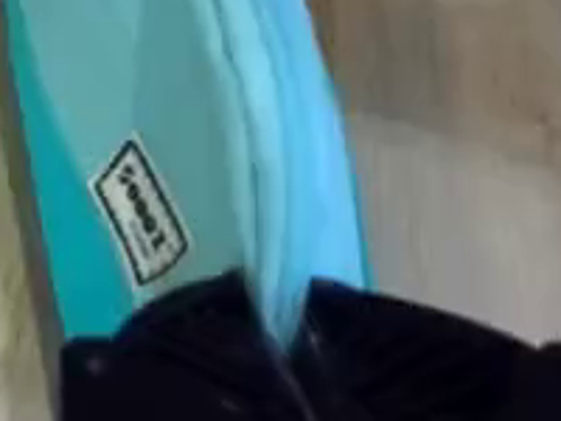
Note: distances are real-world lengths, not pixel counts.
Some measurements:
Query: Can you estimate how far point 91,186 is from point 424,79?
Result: 16.8cm
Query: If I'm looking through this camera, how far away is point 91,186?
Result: 23.5cm
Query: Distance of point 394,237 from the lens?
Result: 32.5cm
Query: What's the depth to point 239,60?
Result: 21.5cm
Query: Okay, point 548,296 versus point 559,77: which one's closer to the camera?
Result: point 548,296
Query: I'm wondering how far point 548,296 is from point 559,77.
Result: 9.9cm
